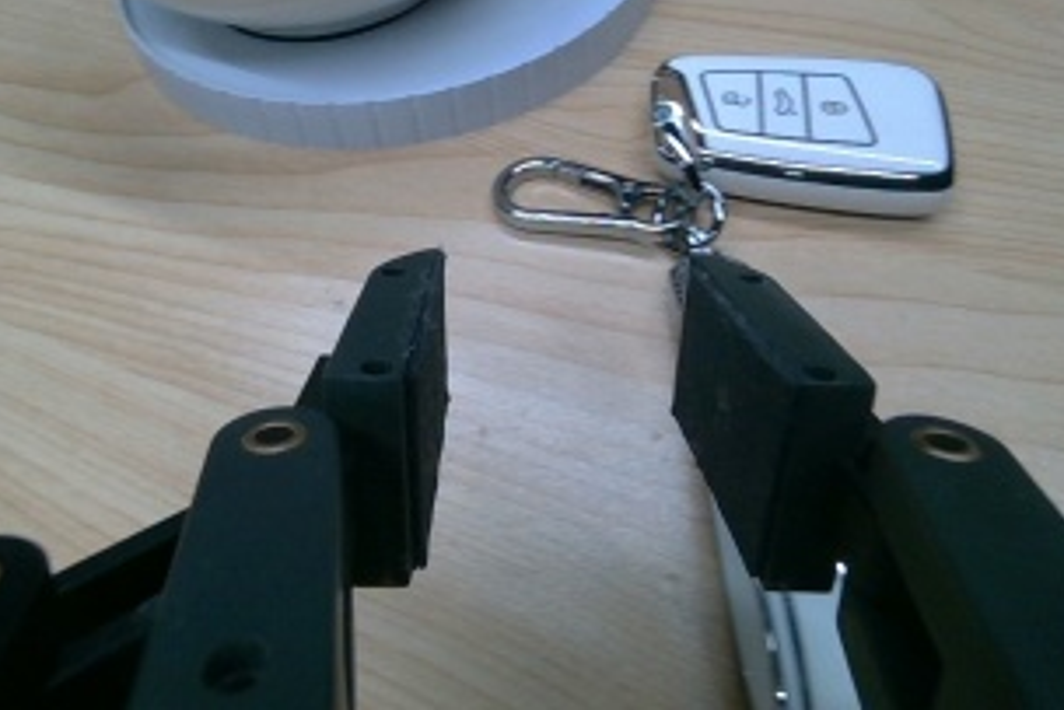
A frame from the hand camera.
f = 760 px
Operator: Next: overall length of the white car key fob. Answer in a sentence.
Robot: The length of the white car key fob is about 6.3 cm.
Operator: For this image, determine the depth of the white car key fob. Answer in a sentence.
Robot: The distance between the lens and the white car key fob is 17.0 cm.
